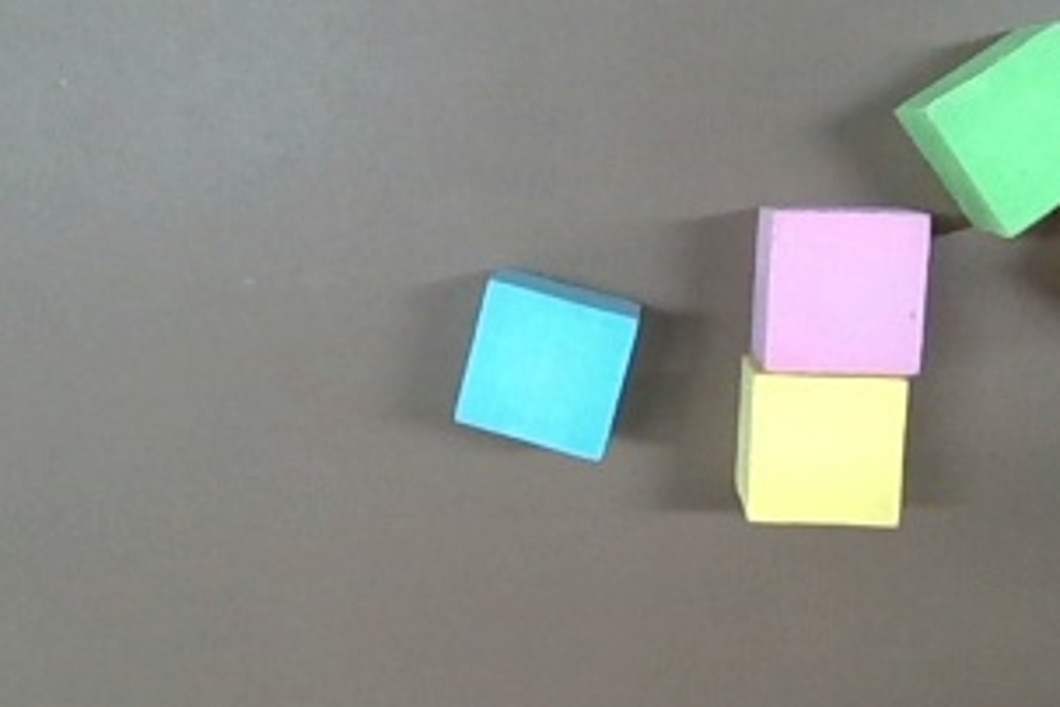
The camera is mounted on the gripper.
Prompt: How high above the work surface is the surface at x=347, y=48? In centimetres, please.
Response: 0.0 cm.

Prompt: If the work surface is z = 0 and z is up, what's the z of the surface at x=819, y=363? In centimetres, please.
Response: 6.0 cm.

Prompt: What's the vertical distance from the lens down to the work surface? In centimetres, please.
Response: 58.3 cm.

